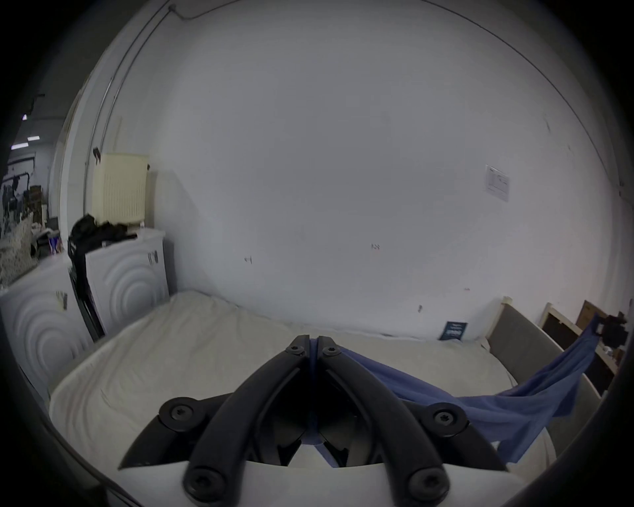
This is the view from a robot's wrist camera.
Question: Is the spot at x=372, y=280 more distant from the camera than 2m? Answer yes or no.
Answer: no

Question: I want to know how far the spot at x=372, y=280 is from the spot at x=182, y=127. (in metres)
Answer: about 1.547m

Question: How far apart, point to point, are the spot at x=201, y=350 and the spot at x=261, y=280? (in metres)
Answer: about 0.503m

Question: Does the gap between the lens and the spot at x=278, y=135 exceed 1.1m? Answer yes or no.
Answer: no

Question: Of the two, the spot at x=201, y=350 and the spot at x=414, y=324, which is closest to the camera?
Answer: the spot at x=201, y=350

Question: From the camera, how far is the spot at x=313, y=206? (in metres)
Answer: about 0.879m

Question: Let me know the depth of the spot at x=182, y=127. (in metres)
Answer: about 0.859m

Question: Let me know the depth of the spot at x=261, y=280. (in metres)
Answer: about 1.014m

